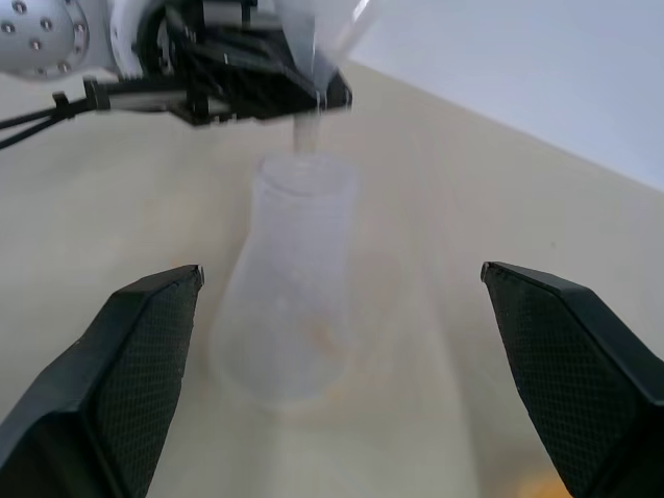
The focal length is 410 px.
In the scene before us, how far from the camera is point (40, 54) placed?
0.197 m

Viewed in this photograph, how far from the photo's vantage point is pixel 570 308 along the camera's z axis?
69mm

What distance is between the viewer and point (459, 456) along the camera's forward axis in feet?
0.643

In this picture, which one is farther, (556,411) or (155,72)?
(155,72)

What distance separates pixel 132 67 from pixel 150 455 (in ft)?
0.542

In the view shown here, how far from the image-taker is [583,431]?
65mm

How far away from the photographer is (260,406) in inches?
8.20

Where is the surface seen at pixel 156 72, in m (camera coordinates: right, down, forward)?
(-0.071, -0.072, 0.164)

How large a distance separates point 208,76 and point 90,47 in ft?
0.322

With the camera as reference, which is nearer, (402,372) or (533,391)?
(533,391)

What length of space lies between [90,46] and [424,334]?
0.805 feet

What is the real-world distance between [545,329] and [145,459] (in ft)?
0.241

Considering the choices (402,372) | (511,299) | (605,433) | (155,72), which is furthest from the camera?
(402,372)

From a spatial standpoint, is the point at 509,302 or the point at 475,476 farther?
the point at 475,476

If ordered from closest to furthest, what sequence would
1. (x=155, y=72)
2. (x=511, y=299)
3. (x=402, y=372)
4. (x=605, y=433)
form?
1. (x=605, y=433)
2. (x=511, y=299)
3. (x=155, y=72)
4. (x=402, y=372)

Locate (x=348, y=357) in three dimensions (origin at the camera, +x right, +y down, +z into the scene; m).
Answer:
(0.010, 0.063, 0.239)

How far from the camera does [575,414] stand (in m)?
0.066

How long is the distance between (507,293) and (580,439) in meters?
0.033

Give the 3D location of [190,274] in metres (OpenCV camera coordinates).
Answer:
(-0.033, 0.006, 0.095)

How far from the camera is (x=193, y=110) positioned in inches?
6.76

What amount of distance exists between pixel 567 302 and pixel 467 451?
15.8 cm

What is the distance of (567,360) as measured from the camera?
0.225 feet

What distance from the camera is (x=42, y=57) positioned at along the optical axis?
0.650 feet
